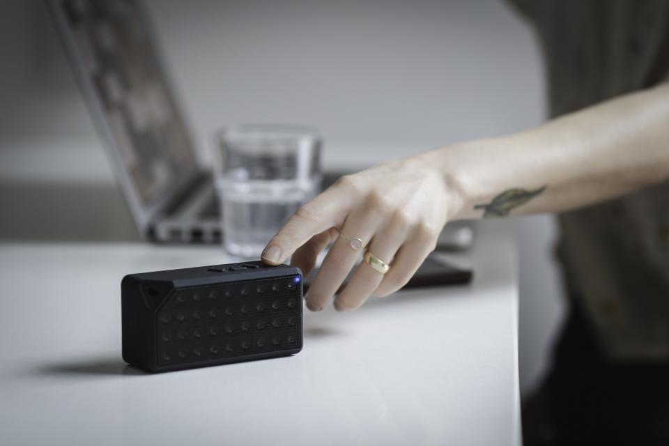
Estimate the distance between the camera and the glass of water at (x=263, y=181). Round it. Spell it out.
One hundred four centimetres.
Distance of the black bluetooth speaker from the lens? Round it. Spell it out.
Seventy-three centimetres.
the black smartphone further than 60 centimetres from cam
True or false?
True.
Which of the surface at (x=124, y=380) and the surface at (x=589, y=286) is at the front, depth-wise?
The surface at (x=124, y=380).
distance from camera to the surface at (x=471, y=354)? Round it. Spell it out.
Seventy-seven centimetres.
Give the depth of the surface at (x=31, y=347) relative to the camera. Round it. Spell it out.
Seventy-seven centimetres.
